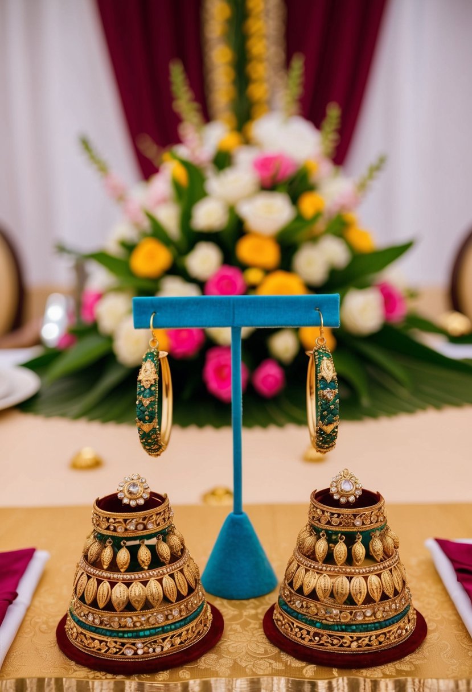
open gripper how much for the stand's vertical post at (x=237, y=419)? About 0.2 in, judging by the image.
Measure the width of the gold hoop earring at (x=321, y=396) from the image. roughly 0.6 in
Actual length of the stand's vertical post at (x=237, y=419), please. I'd put the stand's vertical post at (x=237, y=419) at 3.5 in.
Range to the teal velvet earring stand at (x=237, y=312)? Somewhere near 19.6 in.
